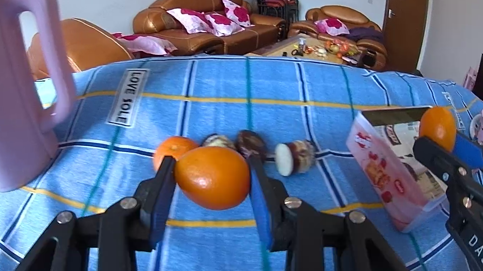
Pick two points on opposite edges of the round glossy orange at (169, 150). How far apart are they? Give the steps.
True span ≈ 4.0 cm
Opposite edges: (153, 161), (189, 138)
Apparent span = sqrt((189 - 153)^2 + (161 - 138)^2) = 43 px
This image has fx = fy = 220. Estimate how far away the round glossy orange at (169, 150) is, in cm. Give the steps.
Distance = focal length * true span / apparent span = 220 * 4.0 / 43 = 20.5 cm
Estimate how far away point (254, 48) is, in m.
2.513
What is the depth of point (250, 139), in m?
0.217
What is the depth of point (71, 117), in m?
0.261
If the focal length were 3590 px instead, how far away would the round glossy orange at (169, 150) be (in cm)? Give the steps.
Distance = focal length * true span / apparent span = 3590 * 4.0 / 43 = 334.0 cm
